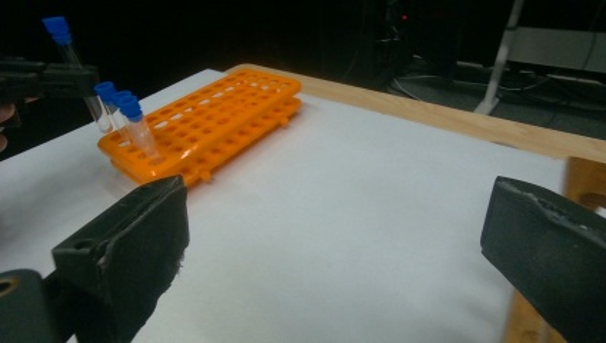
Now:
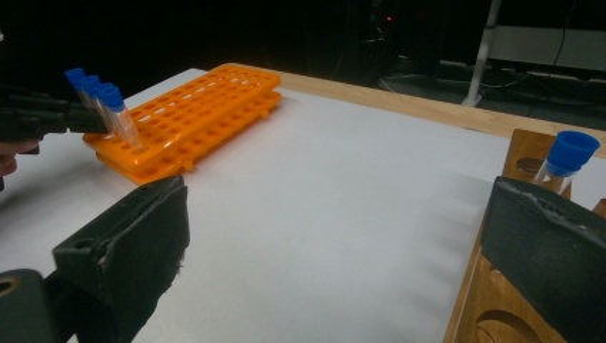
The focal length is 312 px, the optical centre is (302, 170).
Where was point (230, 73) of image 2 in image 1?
[249, 77]
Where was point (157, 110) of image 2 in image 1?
[174, 116]
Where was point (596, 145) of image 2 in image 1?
out of view
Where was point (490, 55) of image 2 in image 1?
[510, 57]
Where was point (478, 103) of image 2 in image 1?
[495, 107]
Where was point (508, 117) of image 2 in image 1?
[542, 131]
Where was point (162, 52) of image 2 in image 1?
[175, 49]
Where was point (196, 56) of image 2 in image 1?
[207, 54]
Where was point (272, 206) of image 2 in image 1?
[294, 224]
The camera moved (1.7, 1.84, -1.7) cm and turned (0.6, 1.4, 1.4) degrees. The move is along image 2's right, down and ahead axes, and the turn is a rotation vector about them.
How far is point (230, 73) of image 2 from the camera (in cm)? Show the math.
Same point in image 1: (249, 77)
Lens distortion: small
With the camera's turn undone = (249, 77) rotated by (-0.6, -1.4, -1.4) degrees = (239, 82)
Parallax in x = 239 − 230 = 9 px, too small to triangulate
Depth ≈ 48.2 cm
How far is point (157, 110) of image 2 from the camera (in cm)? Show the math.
Same point in image 1: (174, 116)
Lens distortion: small
With the camera's turn undone = (174, 116) rotated by (-0.6, -1.4, -1.4) degrees = (164, 122)
Parallax in y = 122 − 110 = 12 px
Pixels from centre = 122 − 170 = -48 px
Depth = (focal length × move down − pixels from centre × move ahead) ÷ parallax = (312 × 1.84 − (-48) × (-1.7)) ÷ 12 = (574.08 − 81.6) ÷ 12 = 492.48 ÷ 12 = 41.0 cm
